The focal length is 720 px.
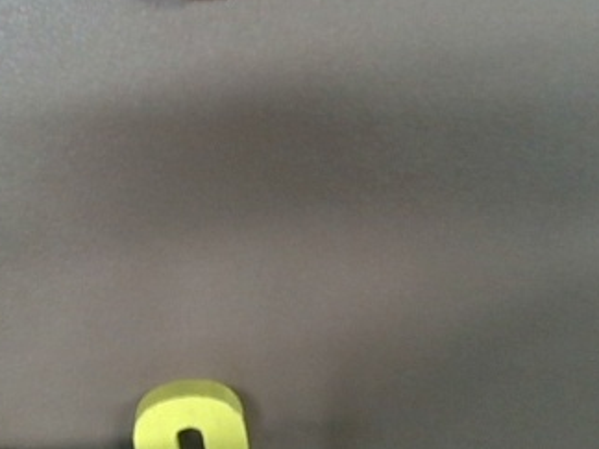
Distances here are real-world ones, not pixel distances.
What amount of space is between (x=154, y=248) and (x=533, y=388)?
86mm

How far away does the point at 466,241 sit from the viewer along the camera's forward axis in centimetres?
14.9

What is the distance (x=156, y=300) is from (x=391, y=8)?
72mm

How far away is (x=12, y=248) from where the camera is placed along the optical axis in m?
0.137

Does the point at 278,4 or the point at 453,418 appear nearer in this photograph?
the point at 278,4

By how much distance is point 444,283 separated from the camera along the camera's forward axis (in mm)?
151

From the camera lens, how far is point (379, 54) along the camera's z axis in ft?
0.453

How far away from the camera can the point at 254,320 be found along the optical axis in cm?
14.7

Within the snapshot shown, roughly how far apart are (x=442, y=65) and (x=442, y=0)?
12 mm

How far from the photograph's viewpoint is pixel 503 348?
0.156 meters

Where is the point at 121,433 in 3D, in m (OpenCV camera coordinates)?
(-0.038, 0.045, 0.149)

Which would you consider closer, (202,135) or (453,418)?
(202,135)

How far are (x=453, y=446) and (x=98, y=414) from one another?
7.7cm

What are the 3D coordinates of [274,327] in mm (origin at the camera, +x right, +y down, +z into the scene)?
(-5, 21, 148)

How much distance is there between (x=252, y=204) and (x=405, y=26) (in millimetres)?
44

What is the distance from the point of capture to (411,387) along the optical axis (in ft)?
0.509

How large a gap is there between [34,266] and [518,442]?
11.0 centimetres

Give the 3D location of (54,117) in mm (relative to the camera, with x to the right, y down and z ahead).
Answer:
(-47, -20, 132)

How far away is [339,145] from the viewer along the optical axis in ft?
0.463

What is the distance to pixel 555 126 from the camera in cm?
14.6
